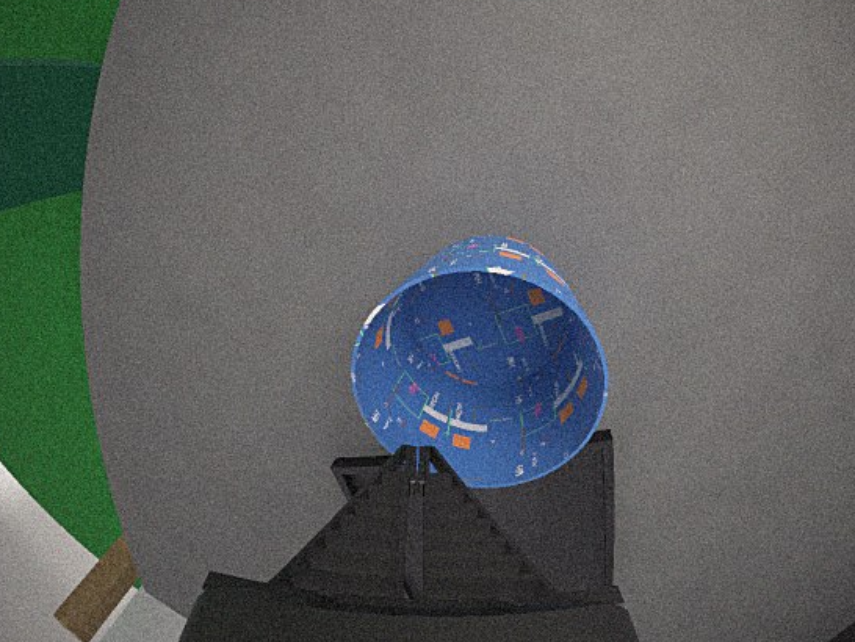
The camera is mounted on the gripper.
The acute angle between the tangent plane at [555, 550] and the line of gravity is 90°.
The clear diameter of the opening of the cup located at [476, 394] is 94 mm.
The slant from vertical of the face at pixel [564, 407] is 4°.
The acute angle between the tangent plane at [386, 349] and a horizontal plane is 86°.
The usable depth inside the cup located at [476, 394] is 76 mm.
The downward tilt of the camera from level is 64°.
